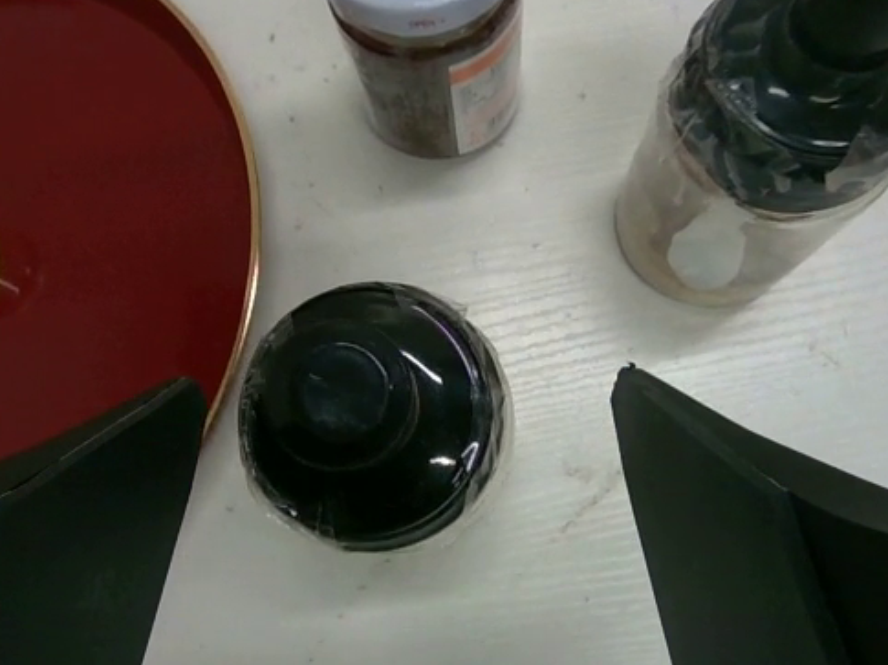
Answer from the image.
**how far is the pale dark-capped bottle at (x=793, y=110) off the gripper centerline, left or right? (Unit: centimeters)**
8.5 to the right

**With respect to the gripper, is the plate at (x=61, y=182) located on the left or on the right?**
left

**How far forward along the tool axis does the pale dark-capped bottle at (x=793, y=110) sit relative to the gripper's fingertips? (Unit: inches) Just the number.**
2.0

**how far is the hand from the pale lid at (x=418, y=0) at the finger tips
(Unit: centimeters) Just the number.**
10.9

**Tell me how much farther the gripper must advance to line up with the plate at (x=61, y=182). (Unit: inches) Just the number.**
5.7

